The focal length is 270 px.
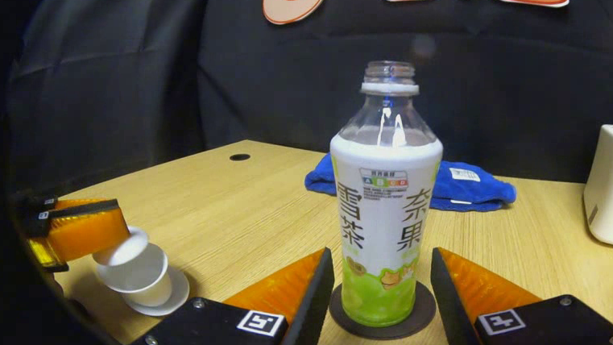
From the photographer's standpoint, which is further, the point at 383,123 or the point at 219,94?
the point at 219,94

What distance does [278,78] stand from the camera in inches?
24.03

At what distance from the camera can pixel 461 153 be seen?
0.397m

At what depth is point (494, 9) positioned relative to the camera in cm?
24.1

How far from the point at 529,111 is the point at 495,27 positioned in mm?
167

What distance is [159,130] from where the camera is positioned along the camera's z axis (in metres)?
0.813

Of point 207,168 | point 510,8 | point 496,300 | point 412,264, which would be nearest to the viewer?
point 496,300

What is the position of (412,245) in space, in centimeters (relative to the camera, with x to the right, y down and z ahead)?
(5.1, 4.3, 11.8)

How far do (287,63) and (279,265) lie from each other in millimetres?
512

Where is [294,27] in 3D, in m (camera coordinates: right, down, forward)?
(-0.052, -0.384, 0.529)

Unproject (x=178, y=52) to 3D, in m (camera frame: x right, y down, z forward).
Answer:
(-0.516, -0.461, 0.784)

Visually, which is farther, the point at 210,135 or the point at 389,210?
the point at 210,135

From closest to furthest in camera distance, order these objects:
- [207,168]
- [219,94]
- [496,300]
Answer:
[496,300]
[207,168]
[219,94]

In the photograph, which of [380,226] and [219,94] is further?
[219,94]

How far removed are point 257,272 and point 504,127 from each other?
16.89 inches

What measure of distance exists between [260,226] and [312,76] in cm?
39.0

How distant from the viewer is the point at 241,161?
610 mm

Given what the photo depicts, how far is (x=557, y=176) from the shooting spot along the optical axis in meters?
0.293

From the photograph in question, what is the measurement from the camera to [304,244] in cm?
28.8

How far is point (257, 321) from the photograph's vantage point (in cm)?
7.9

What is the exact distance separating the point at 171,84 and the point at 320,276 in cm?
94.0

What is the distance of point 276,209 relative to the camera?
1.234 feet

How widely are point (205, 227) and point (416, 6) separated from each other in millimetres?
520
